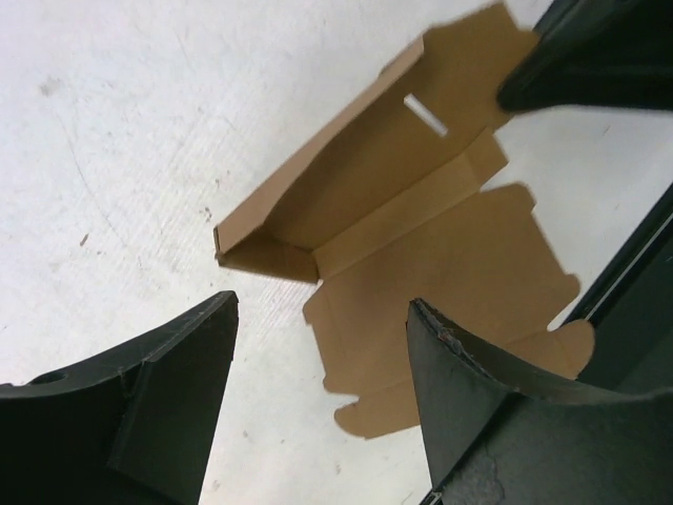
1. Who's farther from the camera here, point column 603, row 262 or point column 247, row 418? Reply in plain English.
Point column 247, row 418 lies farther out.
2. Along the viewing direction, how far away is point column 135, row 282? (Unit: millimetres) No need to be exact. Reply in plain English.
336 millimetres.
3. Tell me the distance from the viewpoint to point column 145, row 159. (Unit: millimetres) No need to be exact. Reply in plain English.
329 millimetres from the camera.
